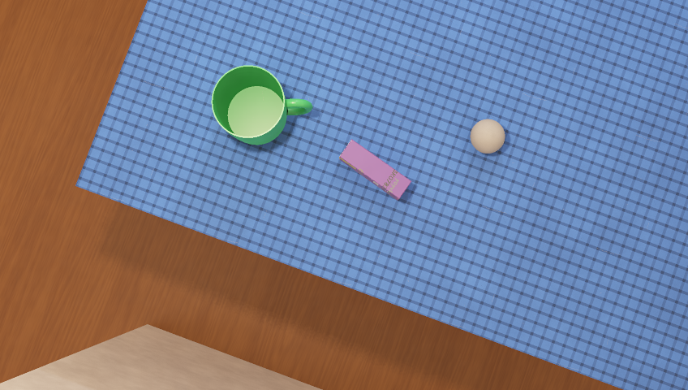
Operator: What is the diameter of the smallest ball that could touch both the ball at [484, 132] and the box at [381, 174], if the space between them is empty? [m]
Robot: 0.09 meters.
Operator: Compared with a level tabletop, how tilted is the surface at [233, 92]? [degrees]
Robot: 85 deg.
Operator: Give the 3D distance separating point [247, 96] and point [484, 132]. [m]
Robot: 0.30 meters.
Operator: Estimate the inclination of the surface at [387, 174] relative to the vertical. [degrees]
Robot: 90 deg.
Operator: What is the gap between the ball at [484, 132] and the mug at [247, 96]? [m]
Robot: 0.20 meters.
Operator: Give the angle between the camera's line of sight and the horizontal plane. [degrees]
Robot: 87 deg.
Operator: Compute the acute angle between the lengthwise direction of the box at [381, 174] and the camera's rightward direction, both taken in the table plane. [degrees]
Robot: 35 deg.
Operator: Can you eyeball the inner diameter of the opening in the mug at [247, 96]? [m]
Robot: 0.08 meters.
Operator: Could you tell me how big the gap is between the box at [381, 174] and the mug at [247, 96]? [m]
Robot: 0.06 meters.
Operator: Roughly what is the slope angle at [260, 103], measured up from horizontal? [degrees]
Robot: 0 deg.
